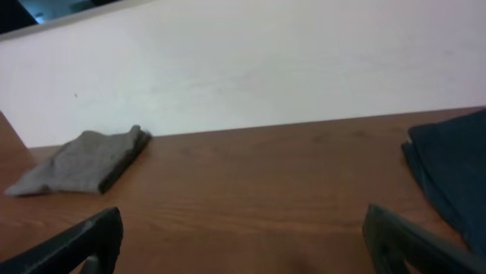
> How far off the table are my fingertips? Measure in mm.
229 mm.
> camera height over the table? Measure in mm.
304 mm.
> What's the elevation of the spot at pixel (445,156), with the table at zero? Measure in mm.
30 mm.
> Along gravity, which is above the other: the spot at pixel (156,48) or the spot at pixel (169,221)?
The spot at pixel (156,48).
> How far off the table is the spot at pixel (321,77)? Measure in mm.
115 mm.
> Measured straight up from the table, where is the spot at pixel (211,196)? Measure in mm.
0 mm.
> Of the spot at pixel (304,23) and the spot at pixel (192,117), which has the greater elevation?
The spot at pixel (304,23).
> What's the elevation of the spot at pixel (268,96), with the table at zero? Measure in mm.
85 mm.
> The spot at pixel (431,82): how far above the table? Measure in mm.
69 mm.
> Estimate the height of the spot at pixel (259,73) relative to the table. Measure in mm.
145 mm.
